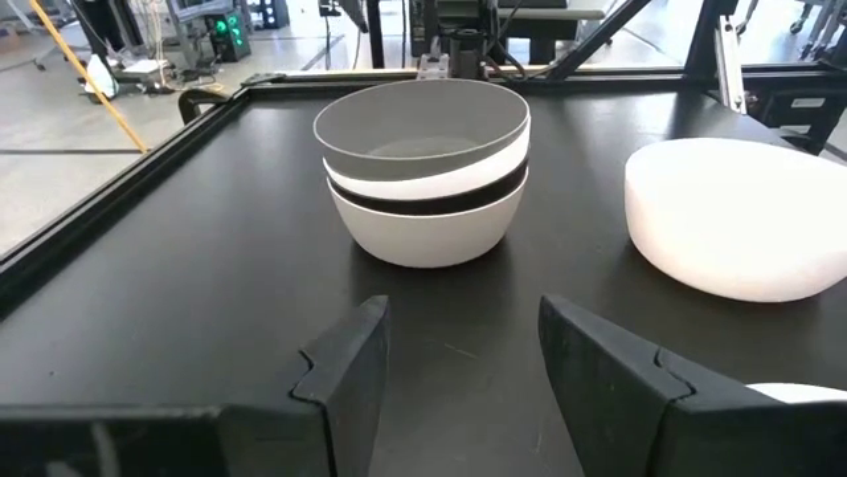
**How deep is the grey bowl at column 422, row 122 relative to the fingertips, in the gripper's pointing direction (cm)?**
31.3 centimeters.

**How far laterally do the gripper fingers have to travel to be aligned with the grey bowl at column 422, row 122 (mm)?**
15 millimeters to the left.

